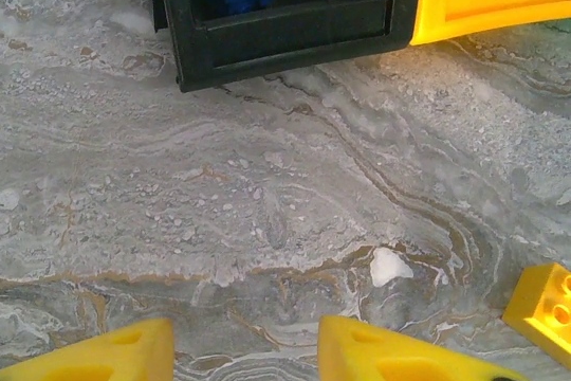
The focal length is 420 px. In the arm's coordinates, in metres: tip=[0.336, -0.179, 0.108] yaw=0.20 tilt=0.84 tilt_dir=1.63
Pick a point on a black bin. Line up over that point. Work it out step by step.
Black bin: at (346, 5)
Where the gripper would land: (210, 345)
Offset right in the picture ≈ 0.055 m
Offset up in the picture ≈ 0.147 m
Picture right, in the arm's axes = (cos(yaw), sin(yaw)) = (cos(0.20), sin(0.20)) = (0.980, 0.199)
Picture up, in the arm's axes = (-sin(yaw), cos(yaw)) = (-0.199, 0.980)
Move = offset right × picture right + offset up × picture up = 0.055 × (0.980, 0.199) + 0.147 × (-0.199, 0.980) = (0.025, 0.155) m
Target = tip + move = (0.336, -0.179) + (0.025, 0.155) = (0.361, -0.024) m
Distance to move = √(0.025² + 0.155²) = 0.157 m
Lined up already (within 0.02 m)? 0.157 ≥ 0.02, so no
